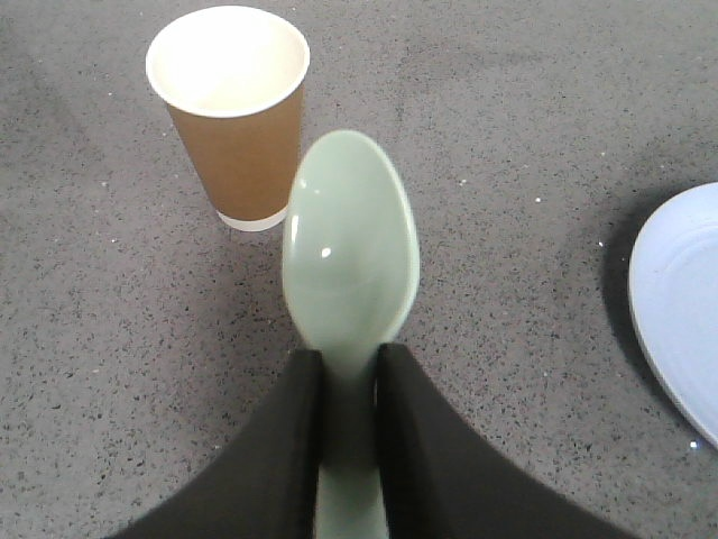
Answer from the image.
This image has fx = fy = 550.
Q1. Give me the depth of the spot at pixel 574,100. (Unit: millimeters) Format: JSON
A1. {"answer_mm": 484}

Q2. Give me the depth of the spot at pixel 283,511. (Unit: millimeters) Format: JSON
A2. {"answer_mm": 63}

Q3. Give me the depth of the spot at pixel 637,42. (Unit: millimeters) Format: JSON
A3. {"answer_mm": 529}

Q4. Give me the depth of the spot at pixel 562,474. (Unit: millimeters) Format: JSON
A4. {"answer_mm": 320}

